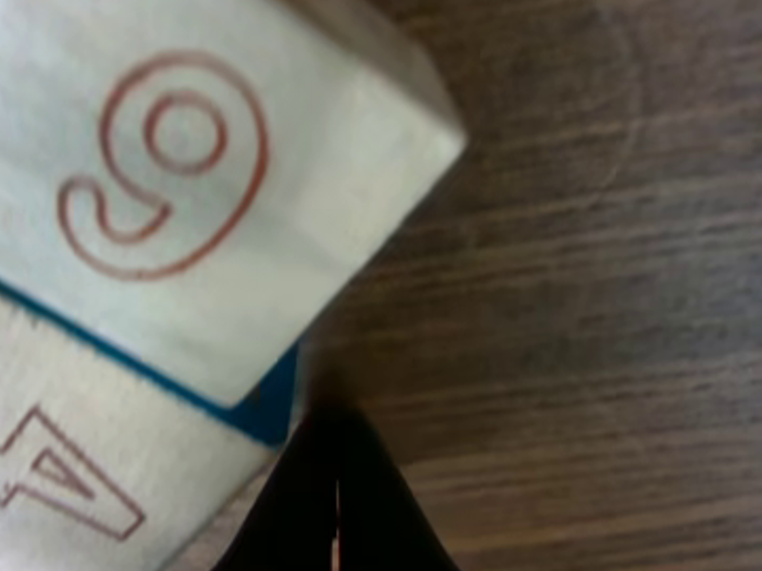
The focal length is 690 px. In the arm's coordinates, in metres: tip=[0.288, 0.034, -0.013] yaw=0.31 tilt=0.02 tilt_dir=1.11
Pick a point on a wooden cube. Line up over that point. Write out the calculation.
Wooden cube: at (187, 134)
Going straight down, the gripper lands at: (337, 449)
Offset right in the image ≈ -0.011 m
Offset up in the image ≈ 0.055 m
Image right, in the arm's axes = (cos(yaw), sin(yaw)) = (cos(0.31), sin(0.31)) = (0.952, 0.305)
Image up, in the arm's axes = (-sin(yaw), cos(yaw)) = (-0.305, 0.952)
Move = offset right × image right + offset up × image up = -0.011 × (0.952, 0.305) + 0.055 × (-0.305, 0.952) = (-0.027, 0.049) m
New position = tip + move = (0.288, 0.034) + (-0.027, 0.049) = (0.261, 0.083) m
Distance to move = √((-0.027)² + 0.049²) = 0.056 m
Lined up already (within 0.02 m)? 0.056 ≥ 0.02, so no
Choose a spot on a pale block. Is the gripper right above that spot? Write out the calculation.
Pale block: at (37, 466)
Going straight down, the gripper lands at: (337, 449)
Offset right in the image ≈ -0.026 m
Offset up in the image ≈ 0.024 m (measured in the arm's xy plane; from this camera angle, the point appears below the landing spot)
Image right, in the arm's axes = (cos(yaw), sin(yaw)) = (cos(0.31), sin(0.31)) = (0.952, 0.305)
Image up, in the arm's axes = (-sin(yaw), cos(yaw)) = (-0.305, 0.952)
Move = offset right × image right + offset up × image up = -0.026 × (0.952, 0.305) + 0.024 × (-0.305, 0.952) = (-0.032, 0.015) m
New position = tip + move = (0.288, 0.034) + (-0.032, 0.015) = (0.256, 0.049) m
Distance to move = √((-0.032)² + 0.015²) = 0.035 m
Lined up (within 0.02 m)? 0.035 ≥ 0.02, so no
